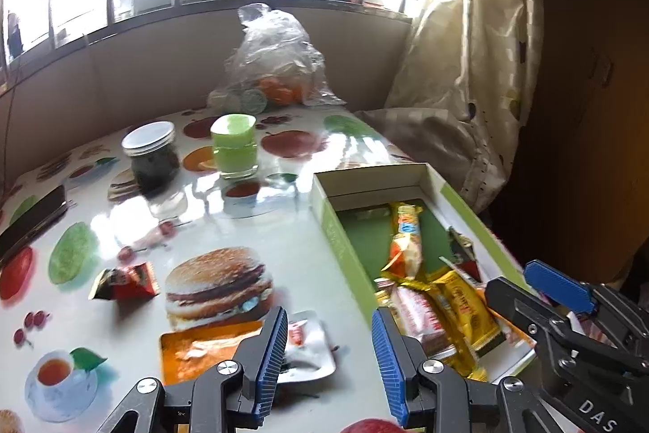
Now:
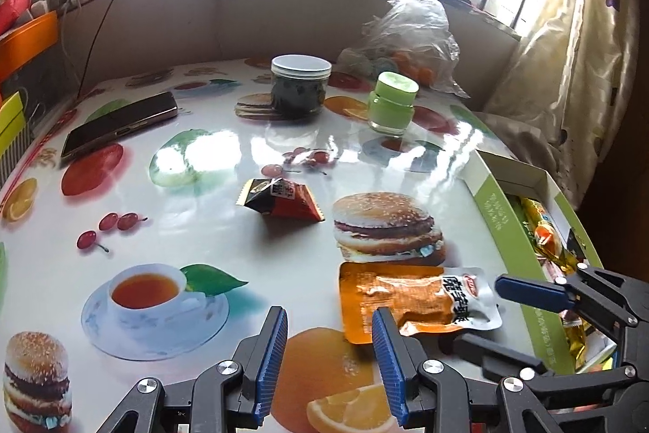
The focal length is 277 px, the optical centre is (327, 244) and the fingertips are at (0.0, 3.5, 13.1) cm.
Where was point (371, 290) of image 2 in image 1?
[187, 356]
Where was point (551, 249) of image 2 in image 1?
[399, 271]
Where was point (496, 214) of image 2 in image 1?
[336, 241]
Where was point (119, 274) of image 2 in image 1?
[39, 361]
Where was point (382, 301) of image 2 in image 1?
[195, 365]
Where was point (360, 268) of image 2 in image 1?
[177, 337]
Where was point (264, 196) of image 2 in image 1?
[105, 287]
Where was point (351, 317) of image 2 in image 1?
[171, 380]
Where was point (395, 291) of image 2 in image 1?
[206, 354]
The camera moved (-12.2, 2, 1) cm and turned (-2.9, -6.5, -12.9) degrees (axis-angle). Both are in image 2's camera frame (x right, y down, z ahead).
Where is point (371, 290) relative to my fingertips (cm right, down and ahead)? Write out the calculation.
In image 1: (187, 356)
Lens distortion: too large to triangulate
Depth by eye ≈ 17.2 cm
Right of the camera = (x − centre x) × depth ÷ focal length = (371 − 327) × 17.2 ÷ 277 = 2.7 cm
Down from the camera = (y − centre y) × depth ÷ focal length = (290 − 244) × 17.2 ÷ 277 = 2.9 cm
Offset = (right, down, depth) − fingertips = (2.7, 2.9, 17.2) − (0.0, 3.5, 13.1) = (2.7, -0.6, 4.1) cm
Is that point where the fingertips would close? no
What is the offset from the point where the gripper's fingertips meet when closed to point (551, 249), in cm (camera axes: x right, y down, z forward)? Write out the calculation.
In image 1: (399, 271)
Lens distortion: too large to triangulate
Depth by eye ≈ 17.9 cm
Right of the camera ≈ 19.2 cm
Down from the camera ≈ 0.4 cm
Offset = (right, down, depth) − fingertips = (19.2, 0.4, 17.9) − (0.0, 3.5, 13.1) = (19.2, -3.1, 4.8) cm
Is that point where the fingertips would close? no
